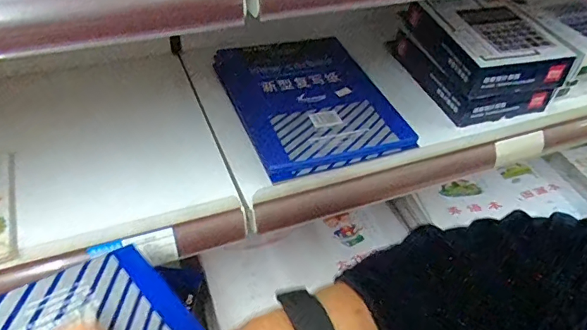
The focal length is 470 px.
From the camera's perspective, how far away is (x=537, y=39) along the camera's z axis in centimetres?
59.7

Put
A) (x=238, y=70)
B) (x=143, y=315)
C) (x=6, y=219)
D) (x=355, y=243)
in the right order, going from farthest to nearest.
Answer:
(x=355, y=243), (x=238, y=70), (x=6, y=219), (x=143, y=315)

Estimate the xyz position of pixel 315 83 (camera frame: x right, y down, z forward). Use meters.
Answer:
(0.029, -0.111, 0.640)

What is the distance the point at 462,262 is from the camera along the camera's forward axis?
0.321 metres

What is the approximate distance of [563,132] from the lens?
65.7 cm

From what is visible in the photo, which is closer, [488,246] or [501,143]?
[488,246]

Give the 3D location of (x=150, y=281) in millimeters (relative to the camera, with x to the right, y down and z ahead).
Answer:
(-113, 91, 372)

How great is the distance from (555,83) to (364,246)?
403mm

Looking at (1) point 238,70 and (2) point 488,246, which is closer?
(2) point 488,246

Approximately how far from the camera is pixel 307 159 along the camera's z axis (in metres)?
0.529

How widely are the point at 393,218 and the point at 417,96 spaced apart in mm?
288

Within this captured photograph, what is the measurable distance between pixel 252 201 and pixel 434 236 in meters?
0.216

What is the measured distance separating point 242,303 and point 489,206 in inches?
19.58

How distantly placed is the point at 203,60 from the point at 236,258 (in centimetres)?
29.4

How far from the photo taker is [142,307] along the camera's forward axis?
0.352 meters

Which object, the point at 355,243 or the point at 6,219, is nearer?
the point at 6,219

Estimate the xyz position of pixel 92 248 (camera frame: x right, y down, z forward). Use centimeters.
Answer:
(-19.1, 7.9, 45.1)

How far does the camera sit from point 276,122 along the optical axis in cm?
58.9

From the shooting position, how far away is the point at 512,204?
89.9 cm

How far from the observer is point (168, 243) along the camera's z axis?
469mm

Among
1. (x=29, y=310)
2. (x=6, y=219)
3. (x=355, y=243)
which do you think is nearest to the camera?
(x=29, y=310)

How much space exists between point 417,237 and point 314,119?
274 mm

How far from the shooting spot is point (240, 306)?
25.62 inches
